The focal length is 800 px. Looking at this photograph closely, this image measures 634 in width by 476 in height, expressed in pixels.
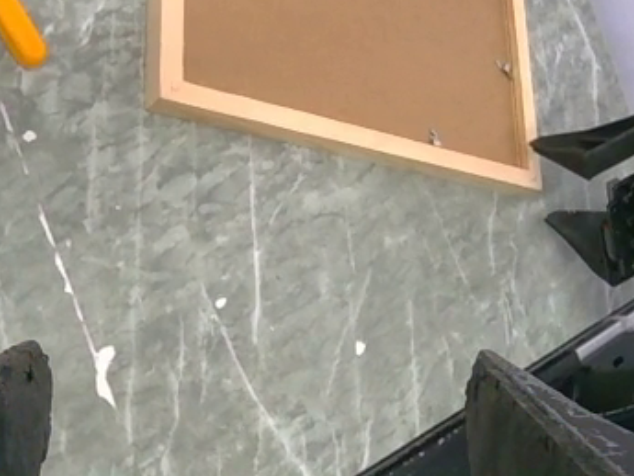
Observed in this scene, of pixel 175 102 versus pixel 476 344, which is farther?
pixel 476 344

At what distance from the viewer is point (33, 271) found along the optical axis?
408 mm

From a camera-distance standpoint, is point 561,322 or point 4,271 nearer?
point 4,271

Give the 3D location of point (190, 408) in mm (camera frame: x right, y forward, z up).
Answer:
(-72, 443, -97)

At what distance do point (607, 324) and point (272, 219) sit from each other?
34.8 cm

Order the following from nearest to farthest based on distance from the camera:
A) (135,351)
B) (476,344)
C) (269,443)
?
(135,351) < (269,443) < (476,344)

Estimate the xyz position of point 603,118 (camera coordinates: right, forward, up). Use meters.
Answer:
(0.269, 0.759, 0.112)

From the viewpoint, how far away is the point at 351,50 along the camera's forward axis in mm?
565

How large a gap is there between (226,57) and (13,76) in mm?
132

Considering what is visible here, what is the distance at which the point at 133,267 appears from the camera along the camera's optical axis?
1.449 ft

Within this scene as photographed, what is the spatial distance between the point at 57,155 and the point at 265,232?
0.447 feet

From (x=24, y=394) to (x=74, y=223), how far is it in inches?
12.21

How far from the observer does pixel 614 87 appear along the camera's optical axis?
30.82 inches

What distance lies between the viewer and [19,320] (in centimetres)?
39.7

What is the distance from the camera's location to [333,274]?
52.5 centimetres

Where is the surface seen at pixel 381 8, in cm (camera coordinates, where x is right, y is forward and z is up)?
(4.7, 59.3, 16.9)

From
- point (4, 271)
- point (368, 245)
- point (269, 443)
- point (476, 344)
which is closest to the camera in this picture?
point (4, 271)

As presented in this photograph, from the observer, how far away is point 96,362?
417 millimetres

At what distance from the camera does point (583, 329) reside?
0.669 metres

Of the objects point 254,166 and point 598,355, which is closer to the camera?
point 254,166

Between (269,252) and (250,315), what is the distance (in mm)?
43

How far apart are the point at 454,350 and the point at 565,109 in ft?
0.903

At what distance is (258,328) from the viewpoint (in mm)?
481
